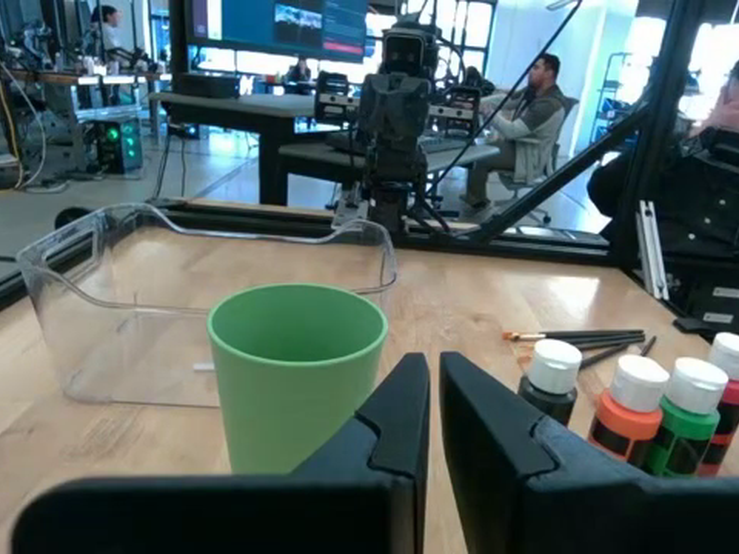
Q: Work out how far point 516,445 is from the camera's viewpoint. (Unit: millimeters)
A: Depth: 65 millimeters.
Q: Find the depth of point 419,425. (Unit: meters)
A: 0.071 meters from the camera.
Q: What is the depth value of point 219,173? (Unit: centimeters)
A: I'd estimate 410.3 centimeters.
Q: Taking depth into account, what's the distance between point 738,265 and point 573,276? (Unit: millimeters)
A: ~278 millimeters
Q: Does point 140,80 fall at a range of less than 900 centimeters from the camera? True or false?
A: True
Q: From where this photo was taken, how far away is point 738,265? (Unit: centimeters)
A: Close to 74.2 centimeters.
